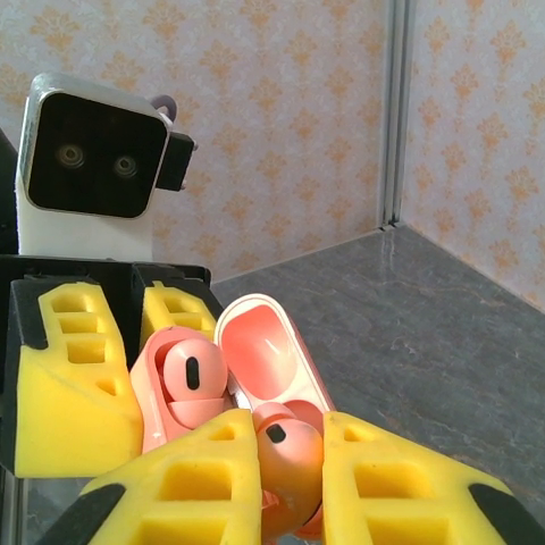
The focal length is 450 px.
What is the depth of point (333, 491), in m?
0.06
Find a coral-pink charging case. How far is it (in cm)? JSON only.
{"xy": [271, 368], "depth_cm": 11.4}
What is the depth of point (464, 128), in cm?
73.6
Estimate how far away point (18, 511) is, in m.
0.45
